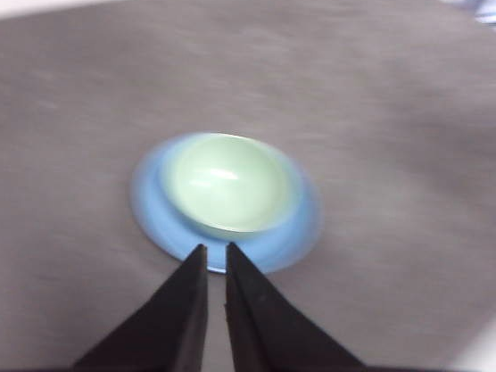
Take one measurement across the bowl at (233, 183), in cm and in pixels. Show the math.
Actual size ~ 14.1 cm
Edge pixels: (189, 141), (274, 225)
Size in pixels = sqrt((274 - 189)**2 + (225 - 141)**2) = 120 px
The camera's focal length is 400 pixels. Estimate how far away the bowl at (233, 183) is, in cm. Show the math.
Depth = focal length * actual size / size in pixels = 400 * 14.1 / 120 = 47.0 cm
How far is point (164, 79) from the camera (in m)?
0.653
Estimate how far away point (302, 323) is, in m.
0.079
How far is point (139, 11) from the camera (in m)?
0.800
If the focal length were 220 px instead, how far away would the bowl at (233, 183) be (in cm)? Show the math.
Depth = focal length * actual size / size in pixels = 220 * 14.1 / 120 = 25.9 cm
